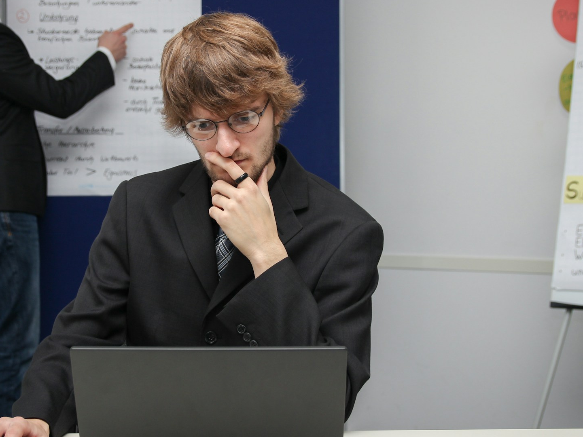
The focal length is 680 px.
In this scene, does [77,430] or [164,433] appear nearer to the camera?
[164,433]

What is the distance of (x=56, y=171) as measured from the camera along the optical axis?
2583 mm

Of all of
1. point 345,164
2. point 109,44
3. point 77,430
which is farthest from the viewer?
point 345,164

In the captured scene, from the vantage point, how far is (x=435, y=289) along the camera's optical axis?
2.97m

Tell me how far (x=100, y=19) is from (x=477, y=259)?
6.00 feet

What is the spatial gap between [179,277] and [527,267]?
1967 millimetres

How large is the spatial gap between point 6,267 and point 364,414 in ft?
5.41

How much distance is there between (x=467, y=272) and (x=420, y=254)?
0.67 feet

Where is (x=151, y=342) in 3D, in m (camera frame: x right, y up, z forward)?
(-0.28, -0.25, 1.34)

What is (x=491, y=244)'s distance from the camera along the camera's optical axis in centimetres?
293

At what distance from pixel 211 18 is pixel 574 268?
1523mm

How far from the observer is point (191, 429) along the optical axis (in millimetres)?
871

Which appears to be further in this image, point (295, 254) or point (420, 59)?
point (420, 59)

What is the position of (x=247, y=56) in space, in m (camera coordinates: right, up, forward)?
(-0.08, 0.31, 1.27)

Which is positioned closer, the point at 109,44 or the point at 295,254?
the point at 295,254

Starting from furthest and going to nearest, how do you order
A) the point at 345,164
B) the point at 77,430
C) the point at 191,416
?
1. the point at 345,164
2. the point at 77,430
3. the point at 191,416

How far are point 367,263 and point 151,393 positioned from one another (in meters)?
0.57

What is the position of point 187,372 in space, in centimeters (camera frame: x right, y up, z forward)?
(-13, -19, 84)

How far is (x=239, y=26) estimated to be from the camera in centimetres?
131

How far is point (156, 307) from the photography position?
1329 mm

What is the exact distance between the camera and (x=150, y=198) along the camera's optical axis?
139cm

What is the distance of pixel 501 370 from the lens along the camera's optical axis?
9.71 ft

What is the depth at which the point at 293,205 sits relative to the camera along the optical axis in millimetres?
1364
